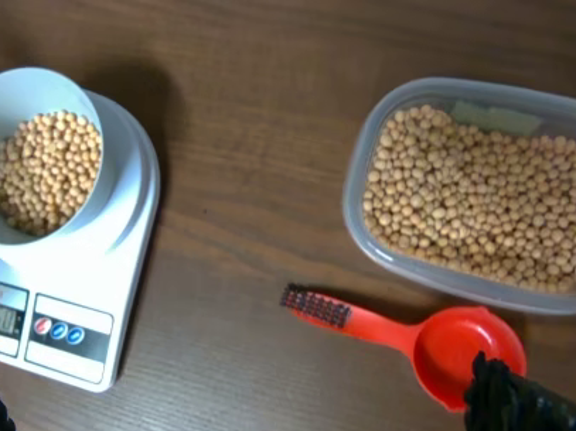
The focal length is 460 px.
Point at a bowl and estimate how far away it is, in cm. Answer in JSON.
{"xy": [522, 112], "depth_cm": 26.3}
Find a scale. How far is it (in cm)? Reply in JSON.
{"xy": [38, 301], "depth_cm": 35.4}
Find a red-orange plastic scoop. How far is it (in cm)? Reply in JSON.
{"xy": [442, 344], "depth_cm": 31.1}
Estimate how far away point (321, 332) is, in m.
0.334
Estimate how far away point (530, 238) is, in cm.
27.3
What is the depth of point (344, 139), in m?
0.343
